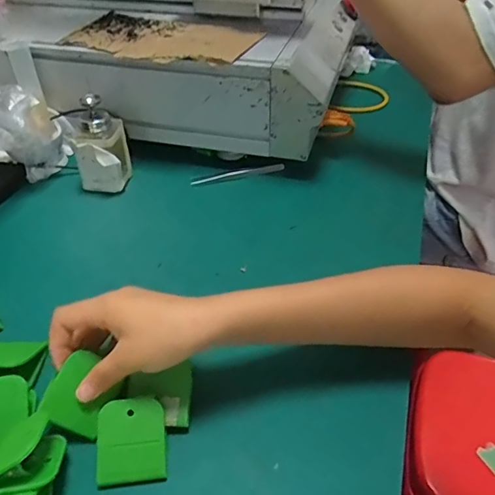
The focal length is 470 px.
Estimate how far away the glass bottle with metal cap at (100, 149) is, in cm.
58.5
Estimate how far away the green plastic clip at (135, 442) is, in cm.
33.7
